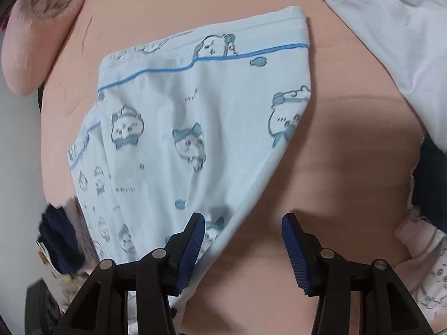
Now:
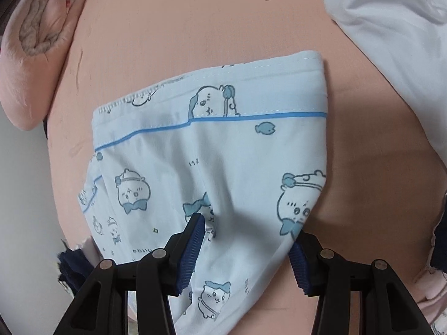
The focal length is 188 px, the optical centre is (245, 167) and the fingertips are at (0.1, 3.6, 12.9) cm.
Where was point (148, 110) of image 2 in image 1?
[156, 56]
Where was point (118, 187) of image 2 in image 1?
[113, 124]
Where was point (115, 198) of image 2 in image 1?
[108, 136]
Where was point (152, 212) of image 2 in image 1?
[142, 147]
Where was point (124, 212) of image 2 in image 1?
[115, 147]
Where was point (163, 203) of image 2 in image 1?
[154, 138]
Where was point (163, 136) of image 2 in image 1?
[166, 76]
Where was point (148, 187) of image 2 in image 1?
[142, 123]
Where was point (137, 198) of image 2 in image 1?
[130, 133]
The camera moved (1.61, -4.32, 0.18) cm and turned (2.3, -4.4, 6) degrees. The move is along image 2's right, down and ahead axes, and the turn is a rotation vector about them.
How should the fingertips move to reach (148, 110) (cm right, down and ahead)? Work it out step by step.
Match in image 1: (156, 56)
Lens distortion: too large to triangulate
Depth ≈ 14.7 cm
Right of the camera ≈ -8.7 cm
Down from the camera ≈ -5.1 cm
Offset = (right, down, depth) - fingertips = (-8.7, -5.1, 14.7) - (0.1, 3.6, 12.9) = (-8.8, -8.7, 1.8) cm
If I closed now, would that point be between the fingertips? no
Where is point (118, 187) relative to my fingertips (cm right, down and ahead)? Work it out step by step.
Match in image 1: (113, 124)
Lens distortion: too large to triangulate
Depth ≈ 15.8 cm
Right of the camera ≈ -12.9 cm
Down from the camera ≈ 2.1 cm
Offset = (right, down, depth) - fingertips = (-12.9, 2.1, 15.8) - (0.1, 3.6, 12.9) = (-13.0, -1.5, 2.9) cm
If I closed now, would that point be between the fingertips? no
